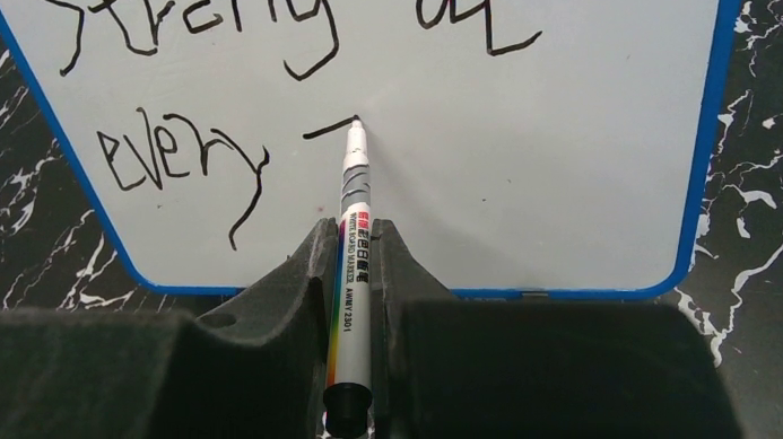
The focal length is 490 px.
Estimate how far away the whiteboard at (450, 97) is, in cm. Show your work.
Physical span ≈ 29.5 cm
Edges: (37, 97), (720, 97)
Apparent span = 720 - 37 = 683 px
Depth = focal length * physical span / apparent span = 490 * 29.5 / 683 = 21.2 cm
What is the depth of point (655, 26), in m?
0.167
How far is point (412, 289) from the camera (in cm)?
8.8
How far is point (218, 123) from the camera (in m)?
0.224
